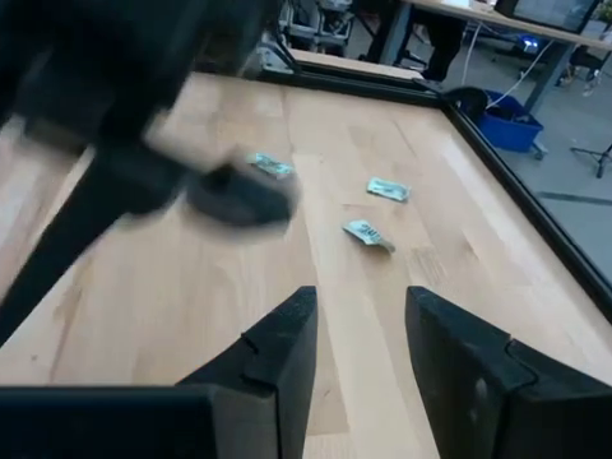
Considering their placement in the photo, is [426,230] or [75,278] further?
[426,230]

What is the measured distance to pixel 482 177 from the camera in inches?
23.05

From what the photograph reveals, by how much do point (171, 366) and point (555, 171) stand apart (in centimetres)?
298.5

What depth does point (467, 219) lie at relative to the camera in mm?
494

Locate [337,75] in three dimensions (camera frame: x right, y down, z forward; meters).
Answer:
(0.056, -0.269, 0.724)

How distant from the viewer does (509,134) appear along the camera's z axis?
2654mm

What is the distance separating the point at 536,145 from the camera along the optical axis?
2808 mm

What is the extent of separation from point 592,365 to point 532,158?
2764 millimetres

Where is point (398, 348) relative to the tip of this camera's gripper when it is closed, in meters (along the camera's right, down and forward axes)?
(0.061, 0.077, 0.223)

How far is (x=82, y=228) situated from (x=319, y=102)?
564 millimetres

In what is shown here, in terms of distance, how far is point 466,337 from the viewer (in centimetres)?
7.4

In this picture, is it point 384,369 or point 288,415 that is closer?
point 288,415

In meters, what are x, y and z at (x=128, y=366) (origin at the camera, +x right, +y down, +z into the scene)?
(-0.118, 0.091, 0.277)

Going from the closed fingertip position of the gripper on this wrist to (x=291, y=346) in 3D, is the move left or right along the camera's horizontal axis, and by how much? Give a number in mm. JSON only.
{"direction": "left", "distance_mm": 17}

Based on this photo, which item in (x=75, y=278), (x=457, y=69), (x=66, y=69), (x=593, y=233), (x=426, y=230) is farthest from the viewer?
(x=457, y=69)

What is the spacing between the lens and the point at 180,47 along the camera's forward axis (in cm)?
11.3

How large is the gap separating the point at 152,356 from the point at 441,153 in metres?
0.49

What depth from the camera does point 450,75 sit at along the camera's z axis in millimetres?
3157

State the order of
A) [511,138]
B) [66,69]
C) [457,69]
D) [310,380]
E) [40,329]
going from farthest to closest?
1. [457,69]
2. [511,138]
3. [40,329]
4. [66,69]
5. [310,380]

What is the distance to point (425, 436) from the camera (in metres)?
0.28

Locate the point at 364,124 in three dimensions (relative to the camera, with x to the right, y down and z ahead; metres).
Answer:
(0.090, -0.161, 0.633)

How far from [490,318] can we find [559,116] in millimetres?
3859

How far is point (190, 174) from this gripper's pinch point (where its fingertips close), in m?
0.09

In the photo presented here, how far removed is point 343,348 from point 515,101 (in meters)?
3.05

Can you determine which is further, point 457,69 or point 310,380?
point 457,69

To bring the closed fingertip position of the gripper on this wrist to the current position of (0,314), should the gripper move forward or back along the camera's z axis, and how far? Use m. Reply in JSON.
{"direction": "forward", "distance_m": 0.024}

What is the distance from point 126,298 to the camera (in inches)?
12.42
